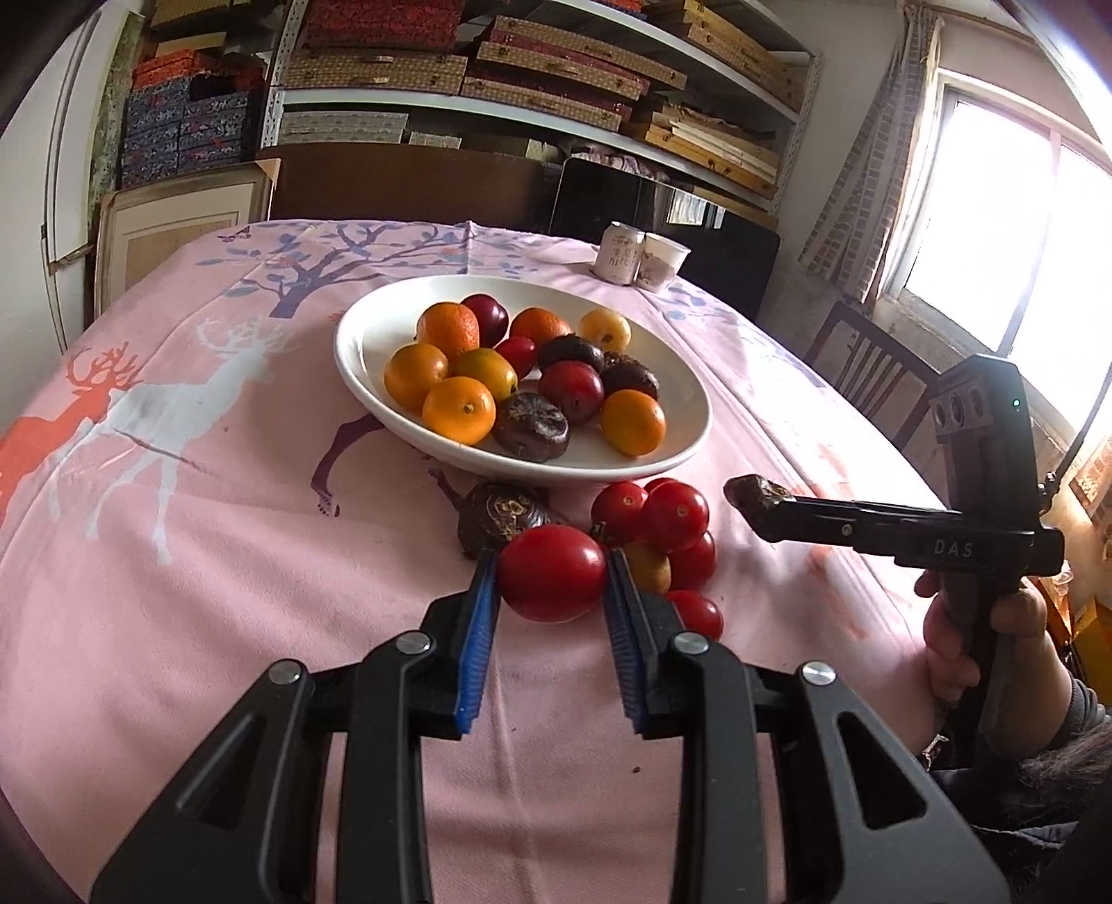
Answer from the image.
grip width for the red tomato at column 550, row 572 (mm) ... 30
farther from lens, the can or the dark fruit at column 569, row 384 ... can
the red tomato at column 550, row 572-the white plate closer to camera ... red tomato
